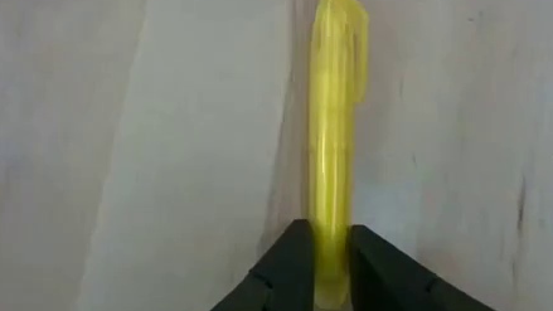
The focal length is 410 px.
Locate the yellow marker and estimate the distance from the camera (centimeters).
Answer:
(335, 130), 8.1 centimeters

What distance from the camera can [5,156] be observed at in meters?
0.08

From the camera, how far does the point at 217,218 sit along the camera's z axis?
8.2 cm

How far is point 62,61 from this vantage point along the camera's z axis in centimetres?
8.7

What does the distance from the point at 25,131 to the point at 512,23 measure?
11.1cm

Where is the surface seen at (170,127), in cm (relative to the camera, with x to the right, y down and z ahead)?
(-2.2, -0.6, 8.7)

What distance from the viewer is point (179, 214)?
8.5 cm

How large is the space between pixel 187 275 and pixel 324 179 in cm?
3.3

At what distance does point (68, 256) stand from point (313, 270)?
0.153ft

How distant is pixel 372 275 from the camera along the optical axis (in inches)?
2.90

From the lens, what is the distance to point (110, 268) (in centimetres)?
7.9

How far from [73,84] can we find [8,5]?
0.83 inches

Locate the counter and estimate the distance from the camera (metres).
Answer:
(81, 130), 0.086 metres

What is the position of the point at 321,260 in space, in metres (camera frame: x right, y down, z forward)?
(0.009, 0.021, 0.080)

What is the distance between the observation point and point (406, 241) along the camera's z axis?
0.09 metres

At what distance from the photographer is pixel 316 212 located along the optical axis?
0.08 metres
